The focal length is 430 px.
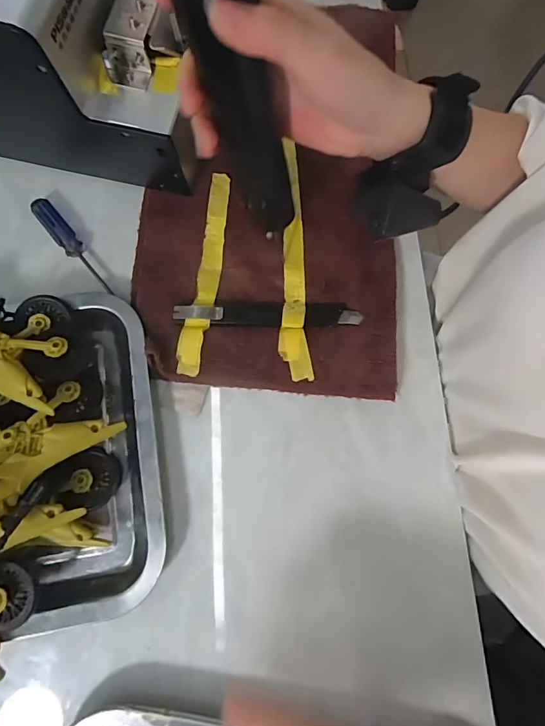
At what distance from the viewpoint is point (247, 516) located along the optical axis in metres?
0.318

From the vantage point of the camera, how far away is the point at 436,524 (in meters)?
0.318

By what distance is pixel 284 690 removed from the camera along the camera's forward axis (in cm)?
30.3

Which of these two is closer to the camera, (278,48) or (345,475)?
(278,48)

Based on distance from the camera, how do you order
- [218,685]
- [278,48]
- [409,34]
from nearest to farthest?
[278,48] < [218,685] < [409,34]

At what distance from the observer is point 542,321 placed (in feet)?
0.666

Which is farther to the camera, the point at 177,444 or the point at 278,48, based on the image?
the point at 177,444

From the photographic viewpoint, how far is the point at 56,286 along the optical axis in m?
0.324

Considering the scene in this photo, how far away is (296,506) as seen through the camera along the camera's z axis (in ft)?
1.058

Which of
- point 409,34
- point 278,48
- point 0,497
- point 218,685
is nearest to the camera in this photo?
point 278,48

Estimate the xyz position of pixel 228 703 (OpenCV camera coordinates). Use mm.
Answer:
(-28, 199, 296)

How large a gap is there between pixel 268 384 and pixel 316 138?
0.169 meters

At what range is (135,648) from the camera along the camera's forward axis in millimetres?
304

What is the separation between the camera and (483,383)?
0.857ft

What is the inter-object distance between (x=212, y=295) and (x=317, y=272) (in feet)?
0.269

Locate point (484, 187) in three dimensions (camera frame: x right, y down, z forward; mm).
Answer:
(146, -126, 285)

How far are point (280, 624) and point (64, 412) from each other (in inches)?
7.75

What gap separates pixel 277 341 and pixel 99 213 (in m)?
0.176

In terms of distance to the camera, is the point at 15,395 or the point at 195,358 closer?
the point at 15,395

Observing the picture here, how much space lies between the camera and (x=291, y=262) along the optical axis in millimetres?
326

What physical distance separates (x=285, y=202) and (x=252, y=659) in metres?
0.292

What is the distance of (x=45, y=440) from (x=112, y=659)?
0.476 ft

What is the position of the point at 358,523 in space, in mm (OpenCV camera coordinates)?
(59, 106, 323)
